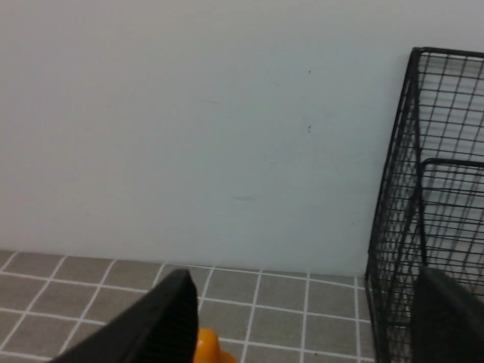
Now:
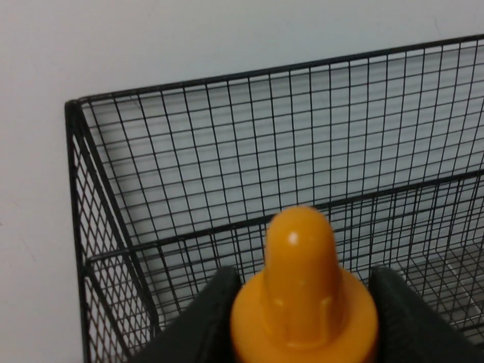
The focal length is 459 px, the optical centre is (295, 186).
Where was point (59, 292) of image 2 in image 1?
[318, 201]
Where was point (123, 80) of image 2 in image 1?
[463, 41]
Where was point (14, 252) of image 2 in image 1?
[311, 155]
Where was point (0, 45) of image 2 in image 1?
out of view
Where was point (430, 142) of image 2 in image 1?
out of view
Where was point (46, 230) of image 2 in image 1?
[342, 146]
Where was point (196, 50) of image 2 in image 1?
out of view
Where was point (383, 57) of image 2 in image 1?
out of view
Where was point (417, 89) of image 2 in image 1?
out of view
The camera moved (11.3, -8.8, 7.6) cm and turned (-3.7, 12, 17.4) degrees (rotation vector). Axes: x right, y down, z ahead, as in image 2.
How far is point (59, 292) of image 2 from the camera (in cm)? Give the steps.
In image 1: (318, 201)
Lens distortion: small
With the camera's turn undone = (318, 201) rotated by (3.7, -12, -17.4) degrees = (222, 179)
Shift in x = 222 - 59 = 163 px
Pixels from centre = 222 - 295 = -73 px
Depth = (focal length · move right - pixels from centre · move ahead) / shift = (459 · 11.3 - (-73) · 7.6) / 163 = (5186.7 - (-554.8)) / 163 = 5741.5 / 163 = 35.2 cm
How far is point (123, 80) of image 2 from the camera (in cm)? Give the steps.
In image 1: (463, 41)
Lens distortion: small
With the camera's turn undone = (463, 41) rotated by (3.7, -12, -17.4) degrees = (311, -14)
Shift in x = 311 - 123 = 188 px
Pixels from centre = 311 - 295 = 16 px
Depth = (focal length · move right - pixels from centre · move ahead) / shift = (459 · 11.3 - 16 · 7.6) / 188 = (5186.7 - 121.6) / 188 = 5065.1 / 188 = 26.9 cm
